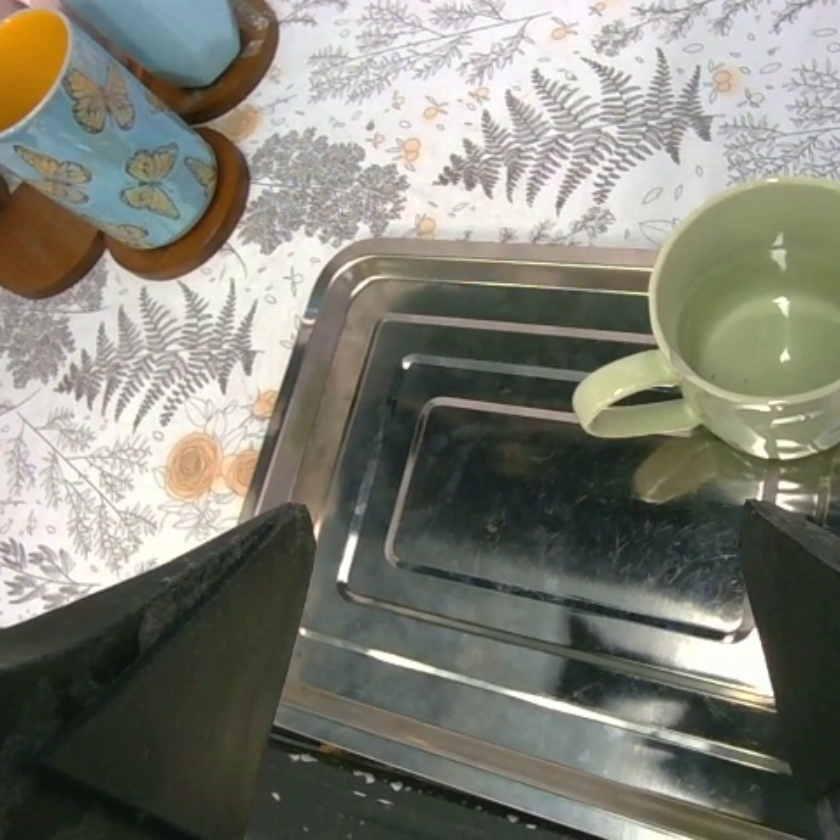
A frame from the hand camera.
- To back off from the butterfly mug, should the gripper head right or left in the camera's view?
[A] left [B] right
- [B]
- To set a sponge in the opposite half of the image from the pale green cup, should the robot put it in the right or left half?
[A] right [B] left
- [B]
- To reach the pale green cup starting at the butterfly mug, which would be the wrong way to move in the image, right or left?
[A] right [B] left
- [B]
